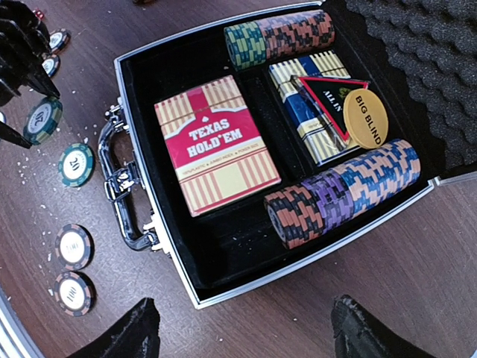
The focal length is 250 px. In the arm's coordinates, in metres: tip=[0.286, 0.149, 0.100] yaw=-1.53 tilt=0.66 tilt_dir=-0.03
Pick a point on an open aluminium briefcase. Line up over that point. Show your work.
Open aluminium briefcase: pixel (313, 248)
Going straight down, the gripper lands at: (240, 287)
Gap right in the image ≈ 0.049 m
Gap up in the image ≈ 0.023 m
Image right, in the arm's axes = (cos(yaw), sin(yaw)) = (cos(-1.53), sin(-1.53)) = (0.041, -0.999)
Image up, in the arm's axes = (-sin(yaw), cos(yaw)) = (0.999, 0.041)
Move = gap right · image right + gap up · image up = 0.049 · (0.041, -0.999) + 0.023 · (0.999, 0.041) = (0.025, -0.048) m
Goal = tip + move = (0.286, 0.149) + (0.025, -0.048) = (0.311, 0.101) m
Distance to move = √(0.025² + (-0.048)²) = 0.054 m
Lined up to begin with (within 0.02 m)? 0.054 ≥ 0.02, so no
